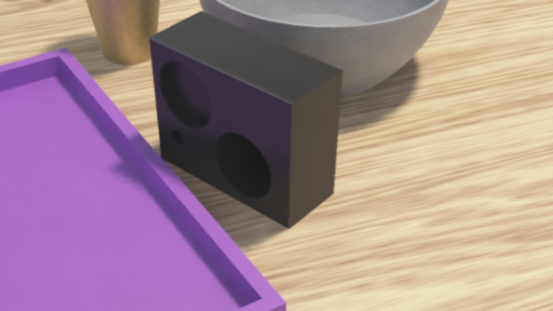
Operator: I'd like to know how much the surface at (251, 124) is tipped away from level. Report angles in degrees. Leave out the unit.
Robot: 90
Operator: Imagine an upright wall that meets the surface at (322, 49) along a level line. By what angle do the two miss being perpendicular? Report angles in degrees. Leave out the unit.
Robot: 78
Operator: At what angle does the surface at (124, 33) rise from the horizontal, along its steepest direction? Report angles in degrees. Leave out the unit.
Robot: 81
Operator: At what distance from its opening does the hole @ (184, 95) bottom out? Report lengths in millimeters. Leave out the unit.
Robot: 7
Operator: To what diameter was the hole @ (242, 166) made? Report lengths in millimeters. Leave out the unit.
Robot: 38
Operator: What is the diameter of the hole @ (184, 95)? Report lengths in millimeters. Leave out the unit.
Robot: 38
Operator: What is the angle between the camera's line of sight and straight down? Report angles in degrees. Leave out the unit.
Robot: 54
